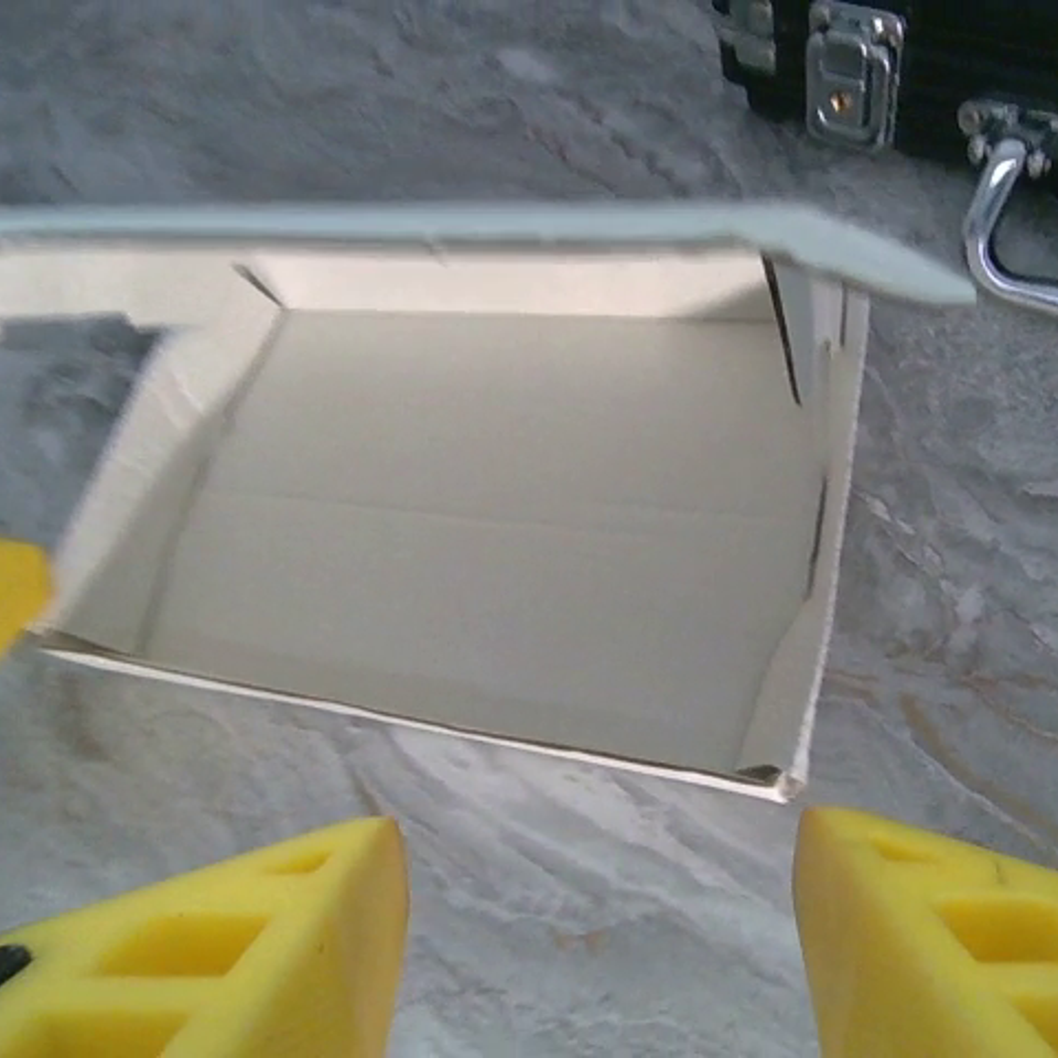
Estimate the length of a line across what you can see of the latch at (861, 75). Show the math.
Actual size ≈ 2.6 cm
Endpoints: (807, 69), (897, 80)
Size in pixels = √((897 - 807)² + (80 - 69)²) = 91 px
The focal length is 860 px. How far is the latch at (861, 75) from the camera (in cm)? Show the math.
Depth = focal length · actual size / size in pixels = 860 · 2.6 / 91 = 24.6 cm
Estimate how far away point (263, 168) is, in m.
0.342
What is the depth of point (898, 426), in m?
0.223
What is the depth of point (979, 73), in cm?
21.7
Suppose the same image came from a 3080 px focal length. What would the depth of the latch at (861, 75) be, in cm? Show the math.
Depth = focal length · actual size / size in pixels = 3080 · 2.6 / 91 = 88.0 cm
